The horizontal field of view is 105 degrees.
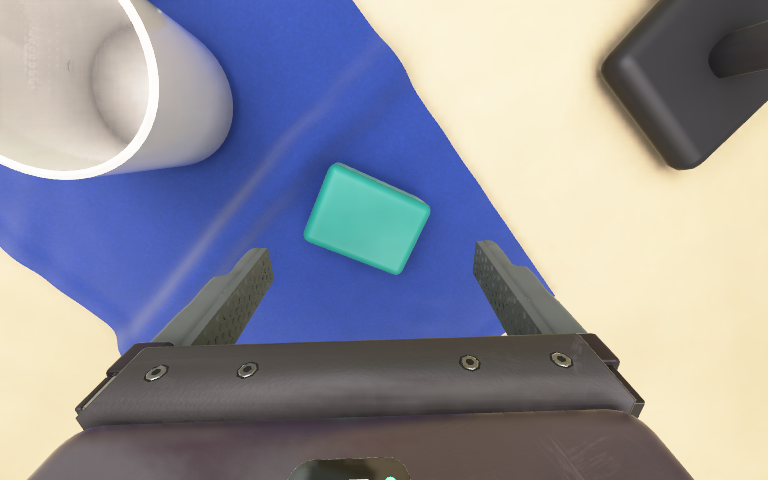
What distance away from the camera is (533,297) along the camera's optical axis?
11.0cm

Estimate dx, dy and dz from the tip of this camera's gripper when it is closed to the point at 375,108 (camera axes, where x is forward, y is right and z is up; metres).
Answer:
(0.066, 0.000, 0.112)

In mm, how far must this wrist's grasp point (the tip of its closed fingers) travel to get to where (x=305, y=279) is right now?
127

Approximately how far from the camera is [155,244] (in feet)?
0.813

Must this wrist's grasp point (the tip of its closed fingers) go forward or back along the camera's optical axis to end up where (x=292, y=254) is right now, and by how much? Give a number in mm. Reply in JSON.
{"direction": "forward", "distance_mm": 98}

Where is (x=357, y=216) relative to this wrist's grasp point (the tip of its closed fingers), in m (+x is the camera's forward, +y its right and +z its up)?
(0.048, -0.013, 0.028)

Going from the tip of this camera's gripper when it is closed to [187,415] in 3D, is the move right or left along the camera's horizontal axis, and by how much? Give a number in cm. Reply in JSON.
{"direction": "left", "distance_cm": 3.2}

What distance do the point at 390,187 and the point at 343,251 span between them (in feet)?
0.189

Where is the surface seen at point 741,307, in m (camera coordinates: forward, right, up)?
(0.335, 0.401, -0.076)

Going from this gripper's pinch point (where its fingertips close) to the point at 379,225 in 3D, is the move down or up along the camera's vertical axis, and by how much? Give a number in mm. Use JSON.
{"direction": "up", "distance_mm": 22}

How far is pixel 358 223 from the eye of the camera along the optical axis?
213 millimetres

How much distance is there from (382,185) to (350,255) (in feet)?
0.184

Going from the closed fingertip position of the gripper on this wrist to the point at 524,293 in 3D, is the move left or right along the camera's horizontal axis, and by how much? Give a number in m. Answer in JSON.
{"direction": "right", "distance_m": 0.059}

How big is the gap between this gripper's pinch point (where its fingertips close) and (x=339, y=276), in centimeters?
11.6

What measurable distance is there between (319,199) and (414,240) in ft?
0.245

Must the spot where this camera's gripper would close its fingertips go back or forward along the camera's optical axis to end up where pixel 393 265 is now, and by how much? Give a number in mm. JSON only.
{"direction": "forward", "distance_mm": 61}

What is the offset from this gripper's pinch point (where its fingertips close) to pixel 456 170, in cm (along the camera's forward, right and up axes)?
(9.0, 6.8, 7.0)

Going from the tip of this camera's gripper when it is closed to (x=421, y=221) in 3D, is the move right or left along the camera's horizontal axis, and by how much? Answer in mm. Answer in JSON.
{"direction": "right", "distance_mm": 33}

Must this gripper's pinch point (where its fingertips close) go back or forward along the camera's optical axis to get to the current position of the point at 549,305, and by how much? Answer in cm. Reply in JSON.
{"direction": "back", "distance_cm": 5.8}

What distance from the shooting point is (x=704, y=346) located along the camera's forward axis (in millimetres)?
346
